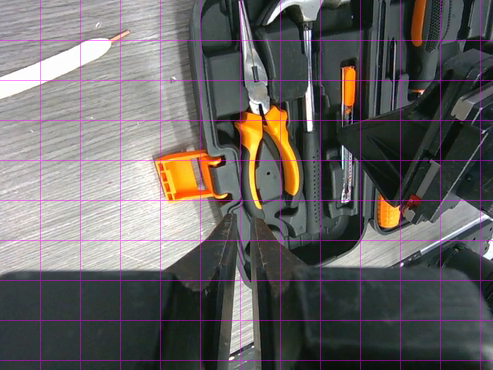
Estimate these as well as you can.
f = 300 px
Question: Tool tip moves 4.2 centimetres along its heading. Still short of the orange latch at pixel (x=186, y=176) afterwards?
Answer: Yep.

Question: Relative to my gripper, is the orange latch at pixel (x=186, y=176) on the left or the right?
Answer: left

